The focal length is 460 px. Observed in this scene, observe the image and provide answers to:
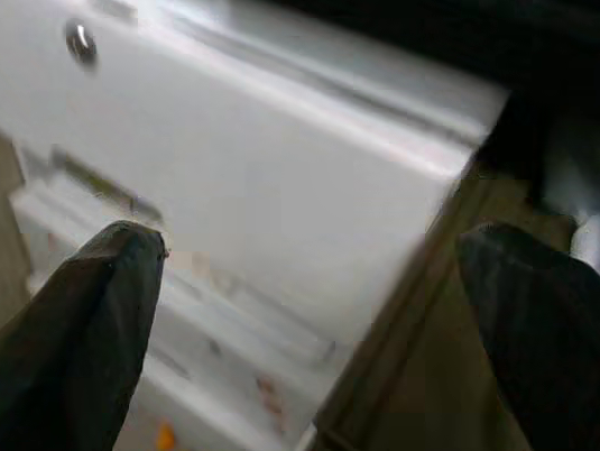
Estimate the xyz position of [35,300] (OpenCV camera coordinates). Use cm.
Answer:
(-3.9, 1.1, 6.5)

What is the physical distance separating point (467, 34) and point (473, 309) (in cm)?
11.3

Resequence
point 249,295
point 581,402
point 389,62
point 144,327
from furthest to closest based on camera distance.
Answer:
point 249,295, point 389,62, point 144,327, point 581,402

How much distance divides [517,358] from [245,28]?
0.634 ft

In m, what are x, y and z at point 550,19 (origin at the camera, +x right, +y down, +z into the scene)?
(0.082, -0.067, 0.150)

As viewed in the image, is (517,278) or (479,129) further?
(479,129)

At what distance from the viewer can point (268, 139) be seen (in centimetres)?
22.7

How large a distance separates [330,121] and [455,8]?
0.220ft

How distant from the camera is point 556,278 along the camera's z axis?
7.3 centimetres

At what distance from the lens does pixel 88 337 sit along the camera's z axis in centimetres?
6.3

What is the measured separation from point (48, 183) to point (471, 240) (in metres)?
0.492

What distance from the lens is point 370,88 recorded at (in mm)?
206

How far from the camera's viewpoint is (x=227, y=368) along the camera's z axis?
0.458 meters

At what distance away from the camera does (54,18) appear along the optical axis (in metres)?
0.260

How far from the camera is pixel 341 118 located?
0.668 ft

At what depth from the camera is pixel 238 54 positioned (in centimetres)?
21.7

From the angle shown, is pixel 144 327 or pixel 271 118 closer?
pixel 144 327

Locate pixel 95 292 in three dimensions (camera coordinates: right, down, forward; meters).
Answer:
(-0.030, 0.010, 0.066)

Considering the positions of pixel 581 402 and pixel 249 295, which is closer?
pixel 581 402

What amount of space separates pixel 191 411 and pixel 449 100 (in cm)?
52.4

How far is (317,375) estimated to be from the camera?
15.41 inches

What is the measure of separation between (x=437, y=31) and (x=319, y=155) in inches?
2.92

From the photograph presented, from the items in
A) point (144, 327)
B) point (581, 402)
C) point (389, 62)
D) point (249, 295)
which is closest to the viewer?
point (581, 402)
